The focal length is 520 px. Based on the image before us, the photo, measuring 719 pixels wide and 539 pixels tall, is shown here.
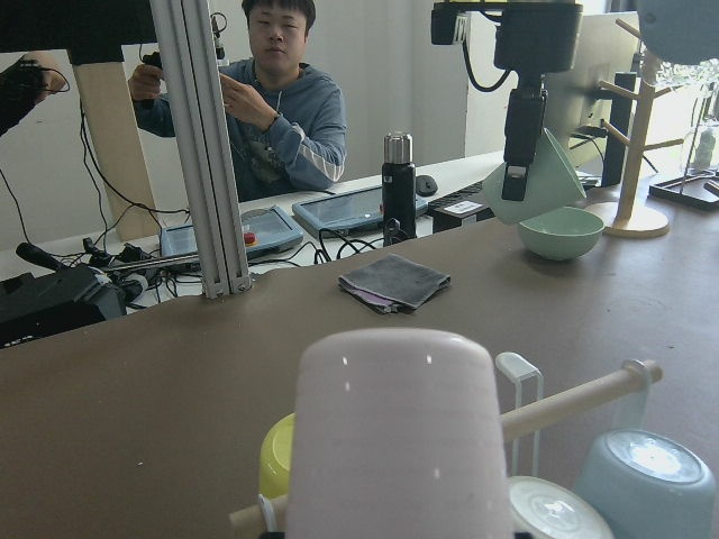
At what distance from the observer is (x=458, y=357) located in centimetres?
13.4

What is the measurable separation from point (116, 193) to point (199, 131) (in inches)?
25.35

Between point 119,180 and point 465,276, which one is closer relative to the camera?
point 465,276

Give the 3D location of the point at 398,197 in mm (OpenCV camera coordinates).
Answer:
(77, -154, 1060)

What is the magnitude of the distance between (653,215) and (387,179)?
0.503 metres

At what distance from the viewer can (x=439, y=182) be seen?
1.536 m

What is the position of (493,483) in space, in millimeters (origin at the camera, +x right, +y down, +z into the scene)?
(32, 50, 123)

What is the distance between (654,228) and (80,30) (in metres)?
1.147

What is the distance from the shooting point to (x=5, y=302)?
2.404 ft

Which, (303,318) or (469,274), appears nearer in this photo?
(303,318)

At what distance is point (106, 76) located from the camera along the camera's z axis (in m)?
1.103

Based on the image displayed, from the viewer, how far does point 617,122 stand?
1124 millimetres

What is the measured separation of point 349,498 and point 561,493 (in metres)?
0.182

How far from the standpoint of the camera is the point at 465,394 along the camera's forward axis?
0.423 ft

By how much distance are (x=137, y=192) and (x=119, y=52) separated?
0.302 metres

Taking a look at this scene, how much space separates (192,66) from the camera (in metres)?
0.628

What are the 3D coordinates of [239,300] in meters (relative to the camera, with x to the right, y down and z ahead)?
(-0.173, 0.040, 0.751)

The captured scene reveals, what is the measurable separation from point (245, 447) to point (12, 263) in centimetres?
93.3

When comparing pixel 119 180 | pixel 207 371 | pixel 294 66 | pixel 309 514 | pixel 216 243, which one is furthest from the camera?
pixel 294 66

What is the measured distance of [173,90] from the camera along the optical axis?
626 mm

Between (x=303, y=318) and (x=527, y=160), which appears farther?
(x=303, y=318)

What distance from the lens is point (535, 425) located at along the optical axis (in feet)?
0.914

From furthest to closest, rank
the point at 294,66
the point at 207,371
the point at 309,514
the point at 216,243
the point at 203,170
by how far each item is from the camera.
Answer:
the point at 294,66 > the point at 216,243 > the point at 203,170 > the point at 207,371 > the point at 309,514
